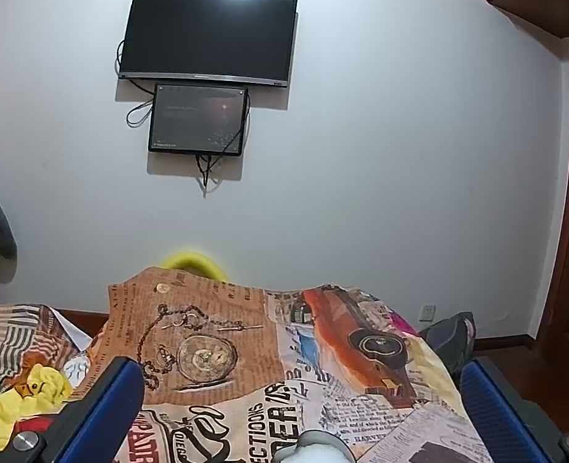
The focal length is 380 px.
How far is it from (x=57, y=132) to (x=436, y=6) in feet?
6.29

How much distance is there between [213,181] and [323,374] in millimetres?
1101

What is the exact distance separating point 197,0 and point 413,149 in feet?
3.93

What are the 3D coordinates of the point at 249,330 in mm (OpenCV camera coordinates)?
(-79, 220, 827)

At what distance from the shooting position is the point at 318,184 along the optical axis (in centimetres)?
166.7

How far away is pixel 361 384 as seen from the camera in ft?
2.46

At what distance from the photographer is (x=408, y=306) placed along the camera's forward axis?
1859mm

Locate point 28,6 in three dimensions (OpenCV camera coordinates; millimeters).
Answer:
(-1258, -1113, 1291)

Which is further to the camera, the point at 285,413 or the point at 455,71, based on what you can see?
the point at 455,71

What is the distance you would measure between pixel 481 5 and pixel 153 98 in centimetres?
176.3

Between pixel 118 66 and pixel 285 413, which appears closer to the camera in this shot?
pixel 285 413

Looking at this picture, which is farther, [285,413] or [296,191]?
[296,191]

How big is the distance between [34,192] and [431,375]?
1714 mm

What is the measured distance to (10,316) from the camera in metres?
0.94

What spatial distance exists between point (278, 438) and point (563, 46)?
2.62m

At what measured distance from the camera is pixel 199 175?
1.58 m

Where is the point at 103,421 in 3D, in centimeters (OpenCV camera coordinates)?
(-4.7, 4.8, 8.0)

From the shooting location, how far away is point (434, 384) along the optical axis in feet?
2.54

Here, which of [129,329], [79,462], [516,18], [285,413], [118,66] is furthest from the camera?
[516,18]

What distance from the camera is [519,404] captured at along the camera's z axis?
0.246 ft

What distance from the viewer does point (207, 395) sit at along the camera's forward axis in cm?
65.3

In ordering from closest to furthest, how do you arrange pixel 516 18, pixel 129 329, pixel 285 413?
pixel 285 413 → pixel 129 329 → pixel 516 18

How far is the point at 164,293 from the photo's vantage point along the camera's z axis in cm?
84.0
